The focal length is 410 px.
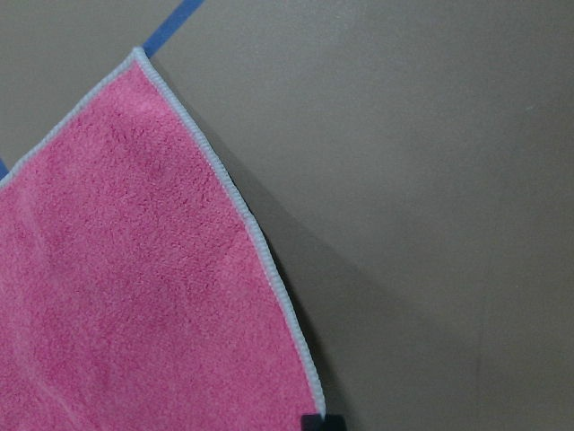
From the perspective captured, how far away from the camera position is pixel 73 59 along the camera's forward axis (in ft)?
0.84

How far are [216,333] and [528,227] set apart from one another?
0.16m

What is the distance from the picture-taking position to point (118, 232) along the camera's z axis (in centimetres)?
23.3

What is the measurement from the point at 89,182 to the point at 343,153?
0.15 meters

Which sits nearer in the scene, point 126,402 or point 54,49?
point 126,402

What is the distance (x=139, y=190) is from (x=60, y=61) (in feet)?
0.35

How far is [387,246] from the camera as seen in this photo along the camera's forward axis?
19.7 centimetres

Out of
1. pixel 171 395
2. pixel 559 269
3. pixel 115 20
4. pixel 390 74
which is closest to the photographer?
pixel 559 269

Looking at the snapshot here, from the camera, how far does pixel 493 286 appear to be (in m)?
0.18

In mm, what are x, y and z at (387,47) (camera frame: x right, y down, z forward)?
(49, -82, 202)

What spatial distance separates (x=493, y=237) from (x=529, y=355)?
53mm

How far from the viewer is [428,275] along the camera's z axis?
0.628 feet

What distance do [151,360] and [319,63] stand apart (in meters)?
0.18

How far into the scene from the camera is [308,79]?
0.21m

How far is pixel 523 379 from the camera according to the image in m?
0.18

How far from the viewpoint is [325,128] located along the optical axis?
0.21 metres

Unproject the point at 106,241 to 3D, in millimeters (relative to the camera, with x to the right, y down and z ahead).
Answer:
(-103, 15, 235)

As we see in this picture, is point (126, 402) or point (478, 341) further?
point (126, 402)

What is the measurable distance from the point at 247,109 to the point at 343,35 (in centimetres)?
6.2

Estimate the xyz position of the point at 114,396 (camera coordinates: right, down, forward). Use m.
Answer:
(-0.096, 0.101, 0.229)

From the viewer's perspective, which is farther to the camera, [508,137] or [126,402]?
[126,402]

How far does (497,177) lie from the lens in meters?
0.18

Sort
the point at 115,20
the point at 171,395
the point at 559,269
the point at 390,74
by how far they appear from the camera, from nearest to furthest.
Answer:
the point at 559,269
the point at 390,74
the point at 171,395
the point at 115,20
